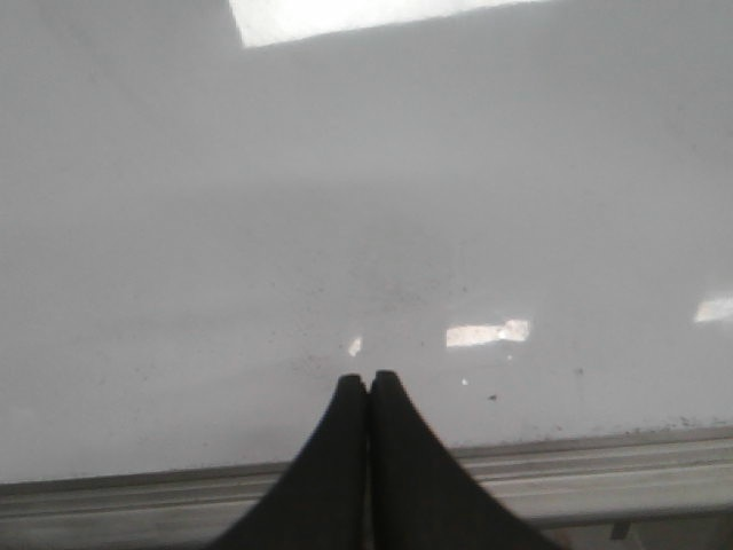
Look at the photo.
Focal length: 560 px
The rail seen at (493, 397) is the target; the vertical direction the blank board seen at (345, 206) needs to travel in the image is down.
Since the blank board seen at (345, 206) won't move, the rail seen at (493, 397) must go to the left in the image to meet it.
